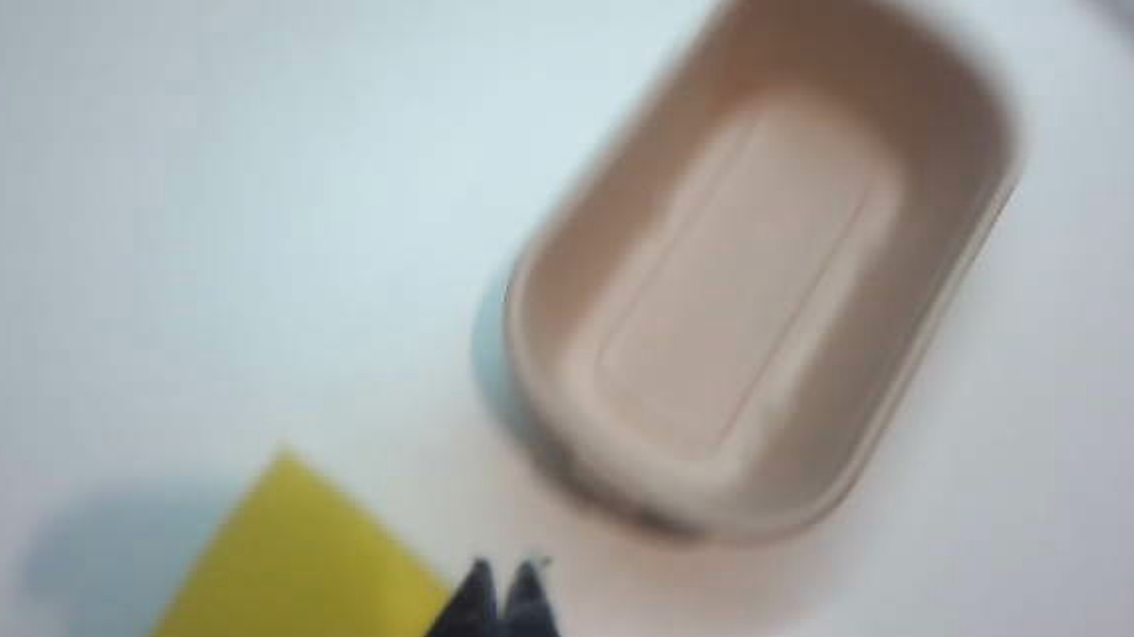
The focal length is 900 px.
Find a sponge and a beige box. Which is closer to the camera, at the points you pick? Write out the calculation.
Sponge: pixel (273, 614), depth ≈ 23.7 cm
Beige box: pixel (769, 249), depth ≈ 32.9 cm
Compare the depths: 23.7 < 32.9
Closer: sponge
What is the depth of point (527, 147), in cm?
33.1
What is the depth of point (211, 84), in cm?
32.0
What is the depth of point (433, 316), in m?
0.30
